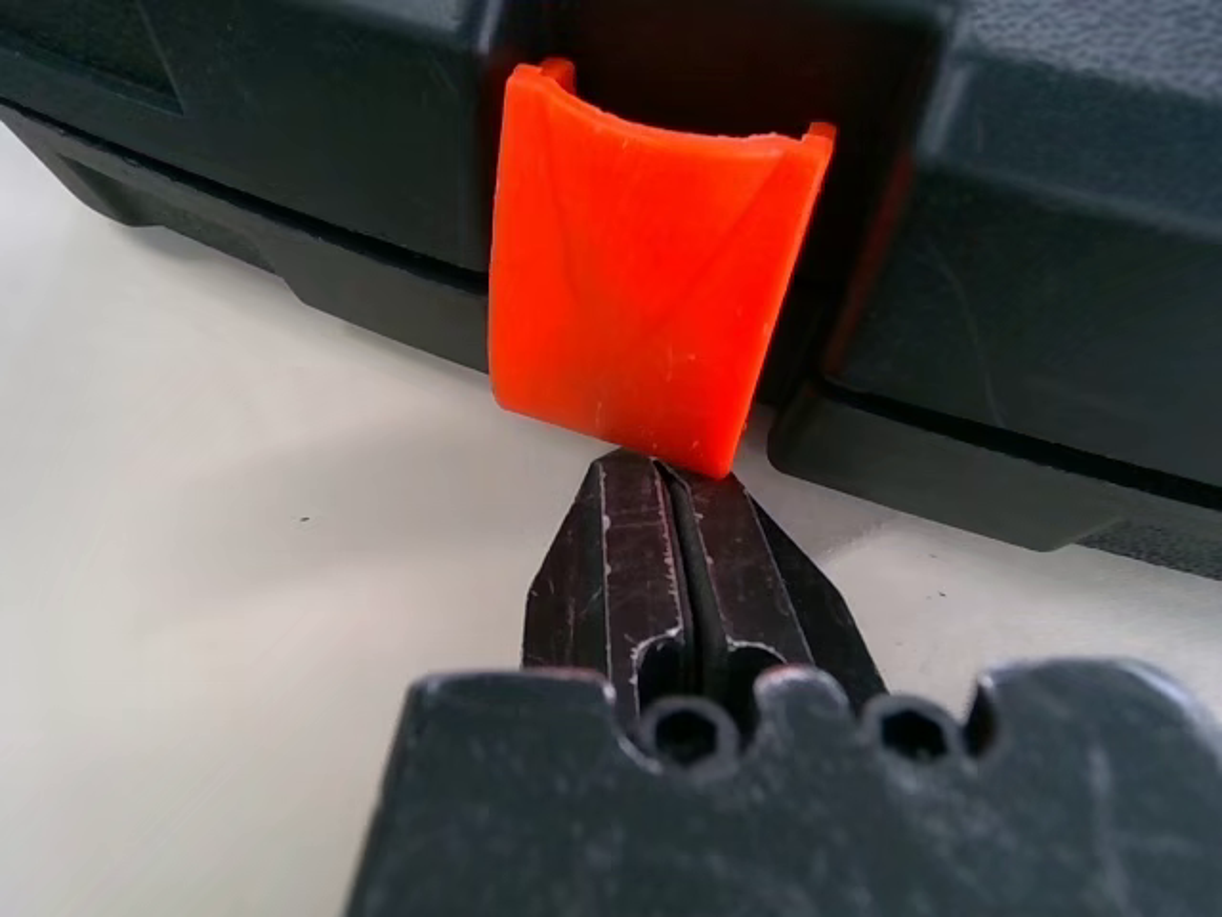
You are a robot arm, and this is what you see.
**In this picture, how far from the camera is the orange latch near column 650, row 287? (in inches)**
Measured from the camera, the orange latch near column 650, row 287 is 2.6in away.

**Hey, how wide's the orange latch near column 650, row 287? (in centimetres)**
The span of the orange latch near column 650, row 287 from edge to edge is 2.6cm.

